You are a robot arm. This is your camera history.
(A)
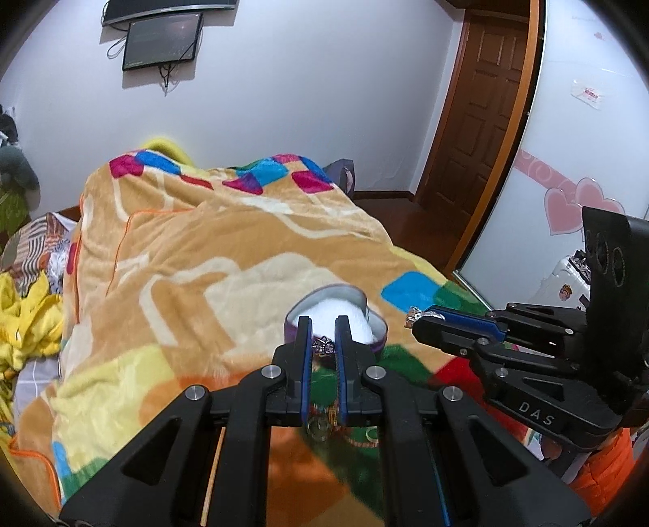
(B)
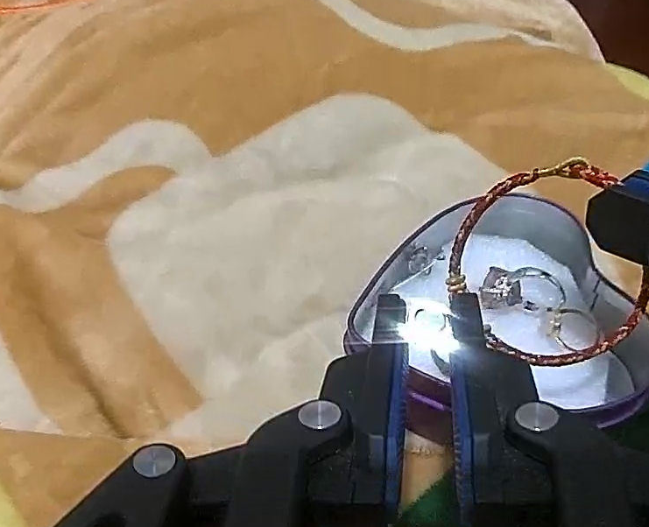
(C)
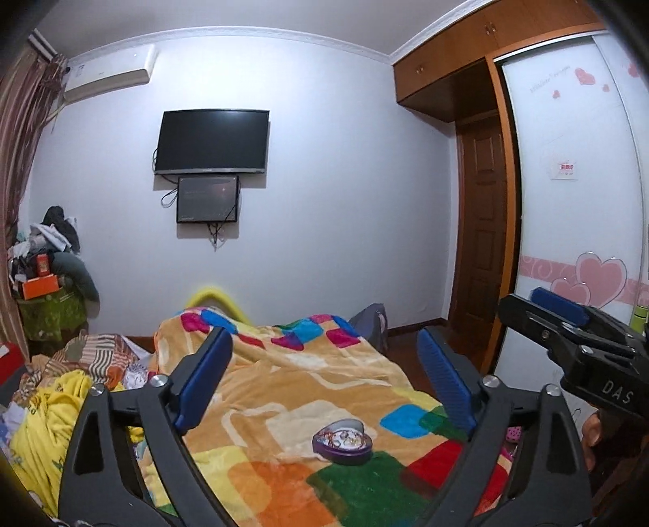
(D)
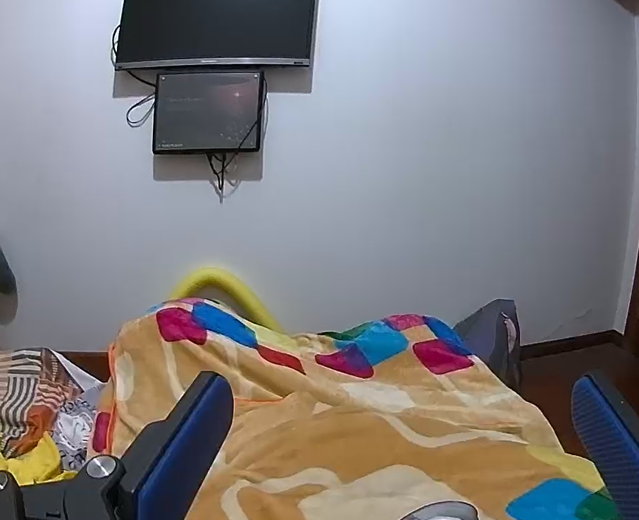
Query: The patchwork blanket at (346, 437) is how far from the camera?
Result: about 51.3 centimetres
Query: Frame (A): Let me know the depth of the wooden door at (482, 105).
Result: about 130.6 centimetres
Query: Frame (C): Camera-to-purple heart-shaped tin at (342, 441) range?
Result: about 34.3 centimetres
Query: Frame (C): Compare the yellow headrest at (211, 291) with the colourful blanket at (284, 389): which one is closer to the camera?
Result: the colourful blanket
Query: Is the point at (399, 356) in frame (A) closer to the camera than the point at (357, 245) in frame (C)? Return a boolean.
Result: true
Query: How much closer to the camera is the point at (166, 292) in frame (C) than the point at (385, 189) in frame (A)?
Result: 68.6 centimetres
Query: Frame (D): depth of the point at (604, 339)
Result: about 196.9 centimetres
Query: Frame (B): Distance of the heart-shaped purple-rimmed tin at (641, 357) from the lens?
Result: about 14.5 centimetres
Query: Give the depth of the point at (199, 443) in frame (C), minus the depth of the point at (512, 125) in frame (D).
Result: -132.2 centimetres
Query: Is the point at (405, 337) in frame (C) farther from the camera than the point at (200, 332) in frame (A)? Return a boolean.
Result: true
